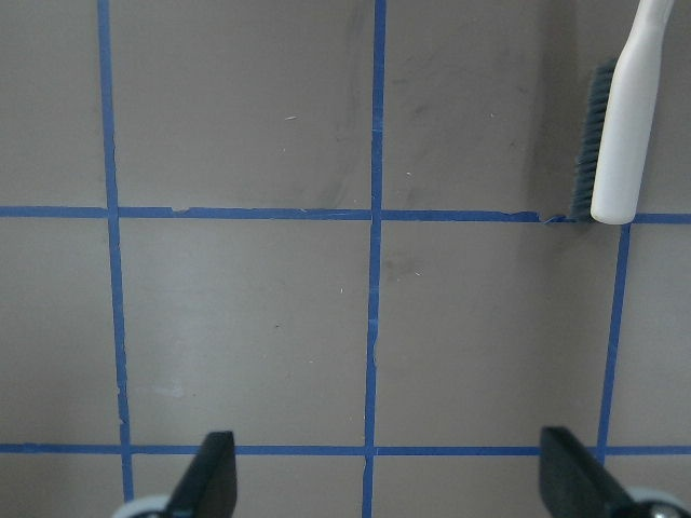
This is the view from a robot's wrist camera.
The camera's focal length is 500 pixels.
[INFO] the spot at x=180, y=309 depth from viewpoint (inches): 19.0
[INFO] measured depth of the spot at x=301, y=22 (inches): 17.4
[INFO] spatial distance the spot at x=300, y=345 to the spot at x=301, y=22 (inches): 11.7
